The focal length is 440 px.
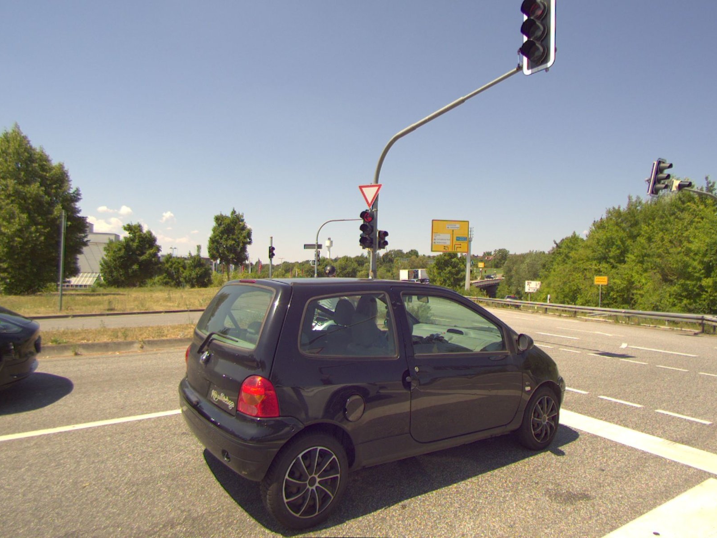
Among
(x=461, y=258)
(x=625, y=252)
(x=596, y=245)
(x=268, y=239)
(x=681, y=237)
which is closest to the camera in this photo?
(x=268, y=239)

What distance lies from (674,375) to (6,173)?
27.5m

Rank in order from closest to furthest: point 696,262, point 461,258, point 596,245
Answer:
point 696,262 → point 596,245 → point 461,258

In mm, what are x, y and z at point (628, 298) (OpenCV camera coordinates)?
(20828, 2174, 34801)

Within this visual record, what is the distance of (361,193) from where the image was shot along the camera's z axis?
14.3 meters

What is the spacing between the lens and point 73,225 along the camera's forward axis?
23.6 metres

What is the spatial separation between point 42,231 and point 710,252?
37015 millimetres

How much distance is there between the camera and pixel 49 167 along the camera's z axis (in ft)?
74.3

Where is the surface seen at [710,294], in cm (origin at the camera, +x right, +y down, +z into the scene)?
(2114, 149, 2725)

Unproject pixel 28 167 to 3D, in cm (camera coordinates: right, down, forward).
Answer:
(-1673, -493, 2184)

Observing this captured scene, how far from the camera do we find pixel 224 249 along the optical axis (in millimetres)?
43175

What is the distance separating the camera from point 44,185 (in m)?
22.5

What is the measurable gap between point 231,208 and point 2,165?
24165 mm

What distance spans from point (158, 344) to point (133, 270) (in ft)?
118

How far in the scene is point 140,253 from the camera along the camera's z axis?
39689mm

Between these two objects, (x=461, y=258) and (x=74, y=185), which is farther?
(x=461, y=258)

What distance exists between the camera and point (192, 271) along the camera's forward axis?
51332 millimetres

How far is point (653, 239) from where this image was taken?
107 feet

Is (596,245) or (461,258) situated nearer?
(596,245)

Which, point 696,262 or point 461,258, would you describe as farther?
point 461,258

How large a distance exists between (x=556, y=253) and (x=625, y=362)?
6493 cm

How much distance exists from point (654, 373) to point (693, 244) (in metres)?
25.6

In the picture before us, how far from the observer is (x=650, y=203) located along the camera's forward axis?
40.9m
